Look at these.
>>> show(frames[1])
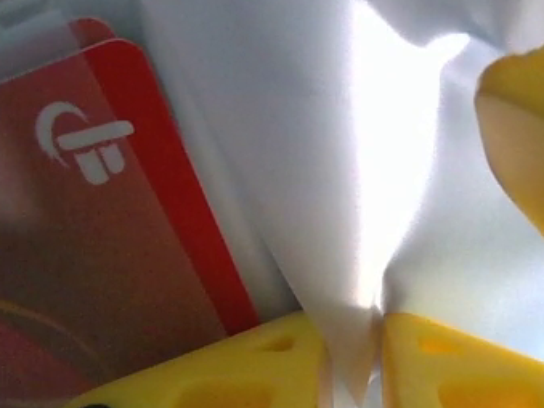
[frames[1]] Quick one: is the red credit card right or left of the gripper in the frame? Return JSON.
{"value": "left"}

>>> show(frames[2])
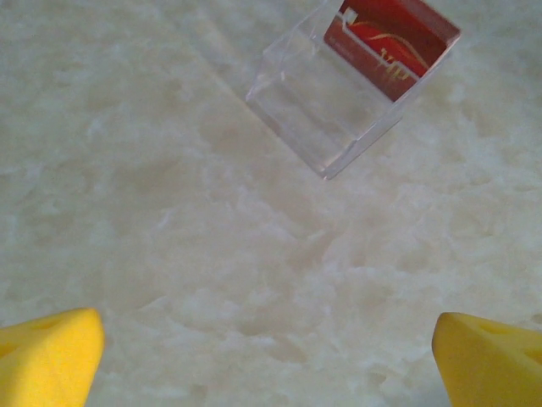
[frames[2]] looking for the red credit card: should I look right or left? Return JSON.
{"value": "right"}

